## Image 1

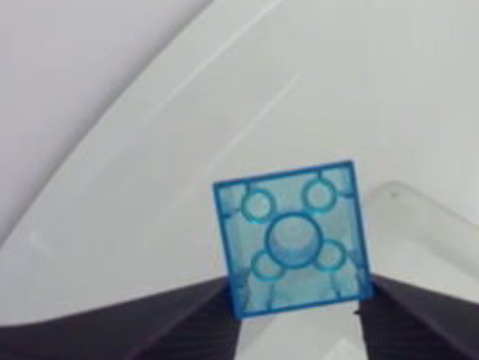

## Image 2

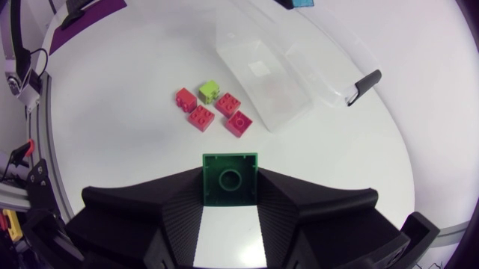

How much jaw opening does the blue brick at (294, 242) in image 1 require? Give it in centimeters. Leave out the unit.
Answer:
3.3
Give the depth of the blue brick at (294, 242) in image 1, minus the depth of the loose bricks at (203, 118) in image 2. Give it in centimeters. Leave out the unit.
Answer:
-17.2
